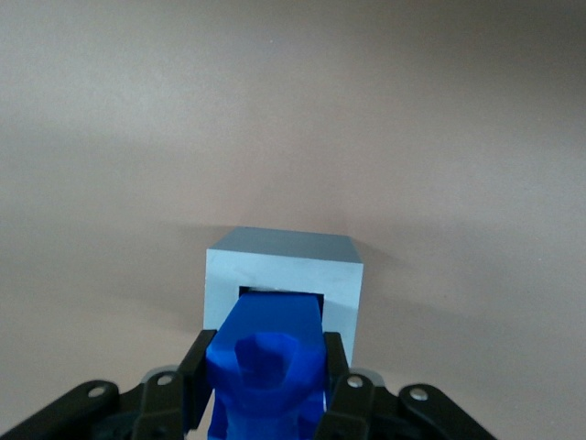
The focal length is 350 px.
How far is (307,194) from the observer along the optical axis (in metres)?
0.27

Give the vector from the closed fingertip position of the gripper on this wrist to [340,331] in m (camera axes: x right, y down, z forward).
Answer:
(0.035, 0.012, 0.053)

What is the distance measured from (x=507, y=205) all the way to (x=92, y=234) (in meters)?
0.33

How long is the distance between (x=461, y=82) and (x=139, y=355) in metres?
0.34

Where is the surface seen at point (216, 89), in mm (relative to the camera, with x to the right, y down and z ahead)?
(-60, -98, 263)

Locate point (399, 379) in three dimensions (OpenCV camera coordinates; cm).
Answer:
(8.6, 13.3, 29.4)

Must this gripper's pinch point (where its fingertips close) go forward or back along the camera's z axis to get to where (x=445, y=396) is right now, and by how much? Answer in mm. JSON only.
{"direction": "back", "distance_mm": 54}

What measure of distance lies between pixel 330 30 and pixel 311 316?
0.665 feet

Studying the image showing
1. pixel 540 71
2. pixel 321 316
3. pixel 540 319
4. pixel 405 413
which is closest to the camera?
pixel 405 413

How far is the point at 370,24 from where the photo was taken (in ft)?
0.83

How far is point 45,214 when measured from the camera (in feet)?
0.92

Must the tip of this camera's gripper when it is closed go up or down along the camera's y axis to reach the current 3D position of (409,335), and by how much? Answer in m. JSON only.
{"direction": "down", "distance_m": 0.040}

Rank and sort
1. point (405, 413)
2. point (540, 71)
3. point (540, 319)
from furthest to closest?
point (540, 319)
point (540, 71)
point (405, 413)

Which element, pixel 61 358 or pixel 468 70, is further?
pixel 61 358

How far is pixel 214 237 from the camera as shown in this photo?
281 mm

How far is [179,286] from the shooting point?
0.29m

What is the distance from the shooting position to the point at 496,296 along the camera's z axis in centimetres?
28.1

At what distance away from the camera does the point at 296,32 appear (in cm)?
25.6

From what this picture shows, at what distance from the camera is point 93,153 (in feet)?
0.90

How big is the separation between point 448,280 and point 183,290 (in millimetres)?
214

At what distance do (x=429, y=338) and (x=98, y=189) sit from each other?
0.960ft

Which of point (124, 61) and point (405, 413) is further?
point (124, 61)

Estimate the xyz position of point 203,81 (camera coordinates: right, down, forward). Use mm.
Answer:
(-70, -104, 263)

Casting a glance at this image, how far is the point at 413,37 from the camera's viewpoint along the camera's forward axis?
254 millimetres

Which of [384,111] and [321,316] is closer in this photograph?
[321,316]

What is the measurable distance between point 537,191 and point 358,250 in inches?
5.66

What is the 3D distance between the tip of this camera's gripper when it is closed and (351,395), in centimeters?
6.0
